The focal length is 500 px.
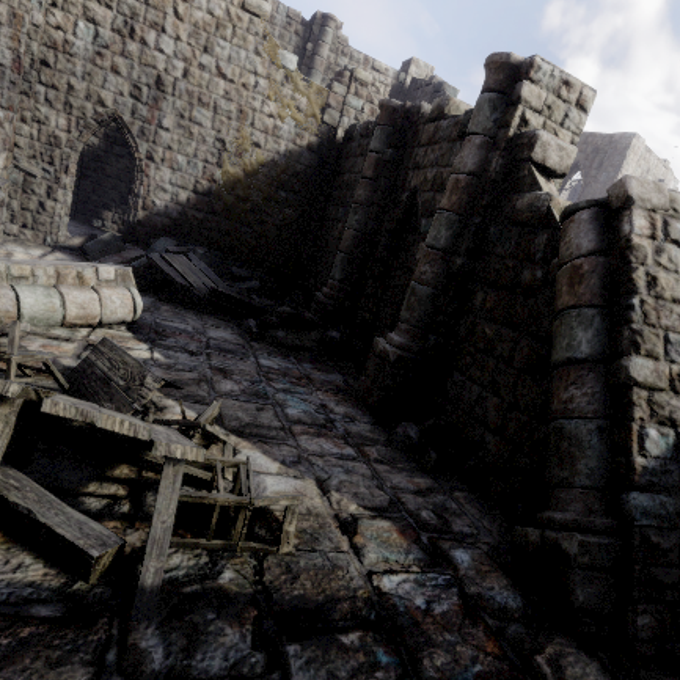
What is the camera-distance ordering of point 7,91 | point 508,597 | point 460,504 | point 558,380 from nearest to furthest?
point 508,597
point 558,380
point 460,504
point 7,91

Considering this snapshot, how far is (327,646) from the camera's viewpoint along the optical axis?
326 centimetres

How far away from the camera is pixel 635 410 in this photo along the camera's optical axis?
4.63m

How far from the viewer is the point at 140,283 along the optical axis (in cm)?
1296

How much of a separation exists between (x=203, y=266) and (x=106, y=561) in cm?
1176

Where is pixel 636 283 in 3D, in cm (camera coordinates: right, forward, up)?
(305, 505, 56)

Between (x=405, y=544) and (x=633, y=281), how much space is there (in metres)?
3.53

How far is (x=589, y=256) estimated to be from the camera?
18.1 ft

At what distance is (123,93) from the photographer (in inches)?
602

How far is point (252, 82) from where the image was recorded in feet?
53.0

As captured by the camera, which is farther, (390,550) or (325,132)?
(325,132)

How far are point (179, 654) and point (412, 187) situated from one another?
10042mm

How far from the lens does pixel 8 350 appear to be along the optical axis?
5231 mm

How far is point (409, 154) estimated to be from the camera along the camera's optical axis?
11727 millimetres

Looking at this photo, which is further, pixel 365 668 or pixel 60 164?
pixel 60 164

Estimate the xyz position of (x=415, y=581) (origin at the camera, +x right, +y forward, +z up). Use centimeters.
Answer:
(68, 424, -216)

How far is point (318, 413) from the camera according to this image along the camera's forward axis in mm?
8007

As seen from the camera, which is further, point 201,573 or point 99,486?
point 99,486

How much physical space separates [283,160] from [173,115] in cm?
337

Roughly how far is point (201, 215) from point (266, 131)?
3313 mm

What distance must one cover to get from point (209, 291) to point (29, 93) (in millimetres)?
7188

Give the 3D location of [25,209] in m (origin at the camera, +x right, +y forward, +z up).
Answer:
(-8.84, 15.30, 3.59)

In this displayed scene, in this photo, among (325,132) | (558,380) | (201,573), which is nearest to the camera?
(201,573)
